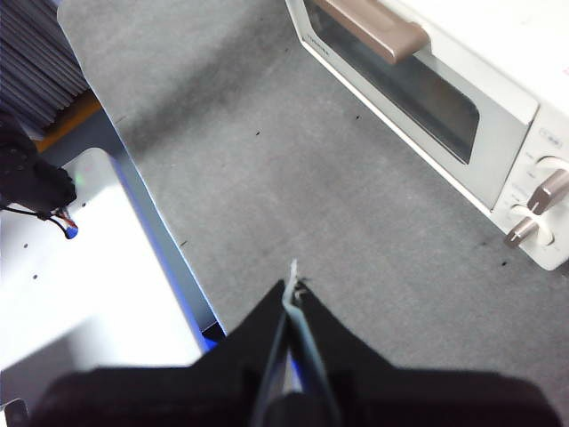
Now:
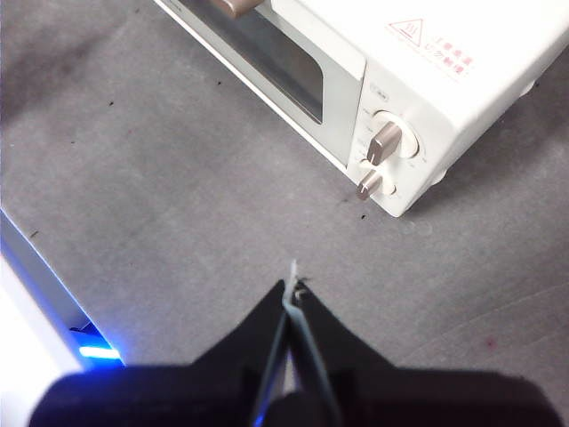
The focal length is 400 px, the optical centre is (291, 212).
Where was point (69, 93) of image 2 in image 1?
[224, 123]
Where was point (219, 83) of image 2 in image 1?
[357, 117]
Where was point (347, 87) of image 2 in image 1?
[508, 130]
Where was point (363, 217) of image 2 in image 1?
[504, 264]
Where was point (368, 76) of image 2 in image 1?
[538, 121]
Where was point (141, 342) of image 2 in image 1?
hidden
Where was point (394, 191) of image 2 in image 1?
[551, 242]
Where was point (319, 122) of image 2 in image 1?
[464, 162]
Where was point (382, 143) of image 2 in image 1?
[551, 192]
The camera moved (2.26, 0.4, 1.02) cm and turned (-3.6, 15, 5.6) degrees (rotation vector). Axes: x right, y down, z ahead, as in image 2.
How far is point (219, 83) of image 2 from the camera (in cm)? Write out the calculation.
Match in image 1: (357, 117)
Lens distortion: small
With the camera's turn undone = (357, 117) rotated by (3.6, -15, -5.6) degrees = (241, 90)
Shift in x = 241 - 219 = 22 px
Pixels from centre = 241 - 291 = -50 px
Depth = (focal length * move right - pixels from centre * move ahead) / shift = (400 * 2.26 - (-50) * 1.02) / 22 = (904 - (-51)) / 22 = 955 / 22 = 43.4 cm
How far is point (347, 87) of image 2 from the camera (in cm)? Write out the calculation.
Match in image 1: (508, 130)
Lens distortion: small
With the camera's turn undone = (508, 130) rotated by (3.6, -15, -5.6) degrees = (380, 98)
Shift in x = 380 - 347 = 33 px
Pixels from centre = 380 - 291 = 89 px
Depth = (focal length * move right - pixels from centre * move ahead) / shift = (400 * 2.26 - 89 * 1.02) / 33 = (904 - 90.78) / 33 = 813.22 / 33 = 24.6 cm
